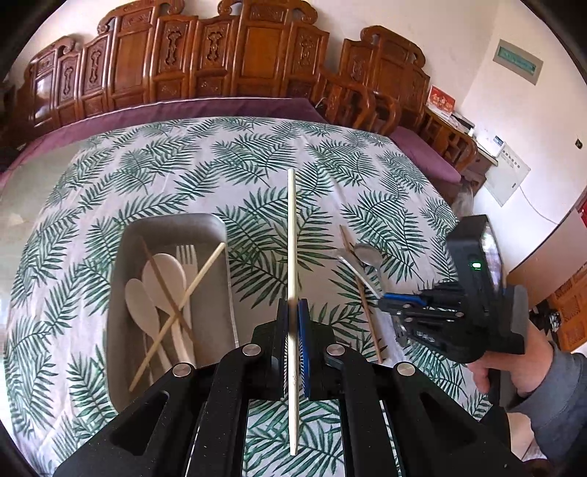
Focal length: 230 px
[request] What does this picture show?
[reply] A table with a leaf-patterned cloth holds a grey tray of utensils and some loose ones beside it, with a gripper reaching in from below, a person's hand holding another black device on the right, and carved wooden seating behind.
[request] I want to know how far the grey tray at (224, 235) is from the point at (454, 128). (Unit: mm) No need to be exact. Tell me briefly.
[reply] I'd say 1491 millimetres.
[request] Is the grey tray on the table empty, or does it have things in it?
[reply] It has several utensils in it.
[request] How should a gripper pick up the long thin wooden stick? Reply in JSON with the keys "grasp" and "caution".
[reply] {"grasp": "close the jaws across the thin shaft, near the middle so it stays balanced", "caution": "grip gently and keep the long ends from knocking other items"}
[request] So how far away from us is the grey tray at (224, 235) in this picture, in mm? No need to be exact. Tell me briefly.
[reply] I'd estimate 235 millimetres.
